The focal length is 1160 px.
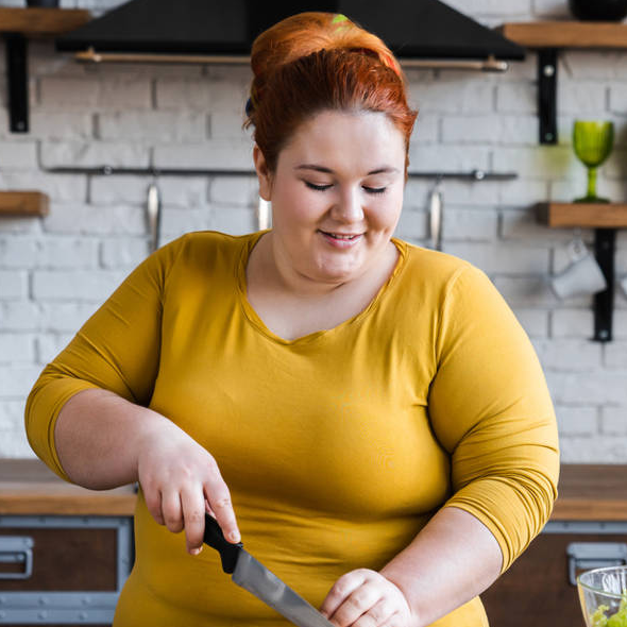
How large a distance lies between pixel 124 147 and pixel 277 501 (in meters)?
1.70

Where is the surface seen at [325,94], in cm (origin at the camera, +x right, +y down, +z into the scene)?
(2, -27, 143)

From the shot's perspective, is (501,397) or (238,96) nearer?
(501,397)

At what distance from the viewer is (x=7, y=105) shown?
299 centimetres

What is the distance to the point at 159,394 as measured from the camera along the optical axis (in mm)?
1531

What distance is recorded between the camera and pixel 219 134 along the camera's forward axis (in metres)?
2.99

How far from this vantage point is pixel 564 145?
9.78 ft

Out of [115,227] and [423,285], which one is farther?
[115,227]

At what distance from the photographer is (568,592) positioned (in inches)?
99.5

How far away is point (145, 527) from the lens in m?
1.54

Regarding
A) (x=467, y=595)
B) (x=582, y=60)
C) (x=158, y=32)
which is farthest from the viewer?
(x=582, y=60)

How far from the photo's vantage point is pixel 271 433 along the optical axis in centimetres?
146

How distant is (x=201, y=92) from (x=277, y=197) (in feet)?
5.13

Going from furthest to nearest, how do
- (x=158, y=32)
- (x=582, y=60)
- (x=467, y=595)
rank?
(x=582, y=60) → (x=158, y=32) → (x=467, y=595)

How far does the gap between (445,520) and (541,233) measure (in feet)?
5.71

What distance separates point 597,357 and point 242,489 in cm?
173

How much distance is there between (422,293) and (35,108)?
176 cm

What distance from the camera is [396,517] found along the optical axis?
4.84 ft

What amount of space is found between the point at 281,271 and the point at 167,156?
1.49 m

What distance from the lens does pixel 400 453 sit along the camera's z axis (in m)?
1.45

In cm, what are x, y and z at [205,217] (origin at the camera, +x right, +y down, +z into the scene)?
(-28, -25, 300)

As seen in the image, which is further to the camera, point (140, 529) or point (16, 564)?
point (16, 564)

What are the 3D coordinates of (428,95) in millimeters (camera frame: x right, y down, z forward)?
(294, -555, 2972)
